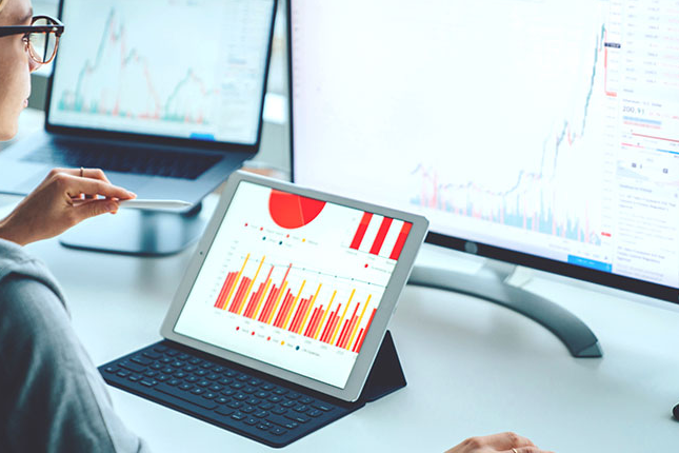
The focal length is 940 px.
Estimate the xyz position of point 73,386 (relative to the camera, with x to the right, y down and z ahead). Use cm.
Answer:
(-22, 13, 76)

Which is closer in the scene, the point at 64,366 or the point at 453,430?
the point at 64,366

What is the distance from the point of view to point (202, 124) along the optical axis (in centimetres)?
169

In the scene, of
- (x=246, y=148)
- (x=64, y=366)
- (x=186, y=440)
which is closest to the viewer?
(x=64, y=366)

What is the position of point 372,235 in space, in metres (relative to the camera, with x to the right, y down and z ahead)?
(0.04, 0.01, 1.21)

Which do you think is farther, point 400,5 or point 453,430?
point 400,5

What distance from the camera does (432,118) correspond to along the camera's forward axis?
1381 mm

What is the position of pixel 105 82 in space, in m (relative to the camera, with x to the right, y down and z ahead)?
(-0.44, -0.27, 1.74)

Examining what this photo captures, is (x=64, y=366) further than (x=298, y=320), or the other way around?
(x=298, y=320)

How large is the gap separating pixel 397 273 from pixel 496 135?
0.95 ft

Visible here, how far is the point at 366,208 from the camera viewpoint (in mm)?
1220

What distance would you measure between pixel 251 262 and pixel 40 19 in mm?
428

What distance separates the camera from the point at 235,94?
167 cm

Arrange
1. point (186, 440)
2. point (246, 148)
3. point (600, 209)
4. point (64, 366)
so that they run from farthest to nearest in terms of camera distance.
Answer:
point (246, 148), point (600, 209), point (186, 440), point (64, 366)

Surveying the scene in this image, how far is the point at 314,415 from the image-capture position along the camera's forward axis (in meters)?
1.10

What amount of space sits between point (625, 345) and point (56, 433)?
0.84m

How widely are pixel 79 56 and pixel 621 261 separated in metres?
1.06

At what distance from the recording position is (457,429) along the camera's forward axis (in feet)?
3.57

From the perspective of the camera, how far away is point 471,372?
1228 millimetres

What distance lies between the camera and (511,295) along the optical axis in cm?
143

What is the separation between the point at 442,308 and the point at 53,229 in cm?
58

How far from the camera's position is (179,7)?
168cm

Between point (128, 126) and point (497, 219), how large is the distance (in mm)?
744
